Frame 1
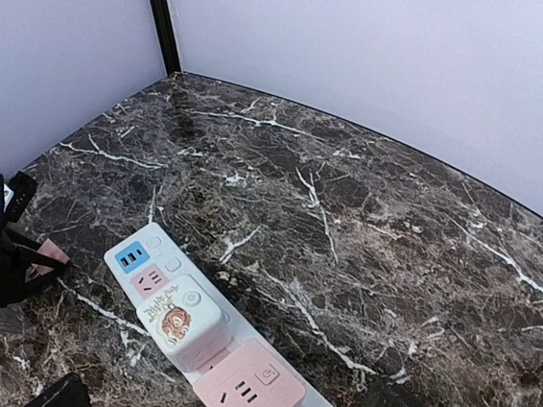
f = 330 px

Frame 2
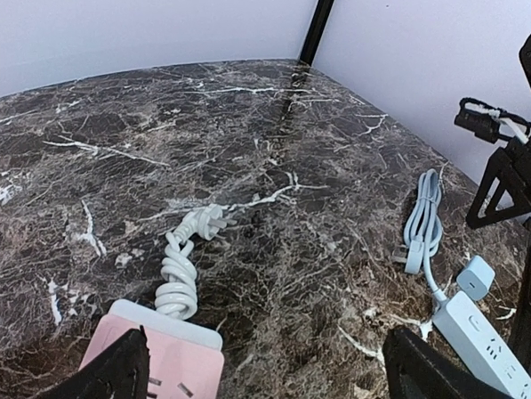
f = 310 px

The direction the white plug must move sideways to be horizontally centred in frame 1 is right.
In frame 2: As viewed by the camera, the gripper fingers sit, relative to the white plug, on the left.
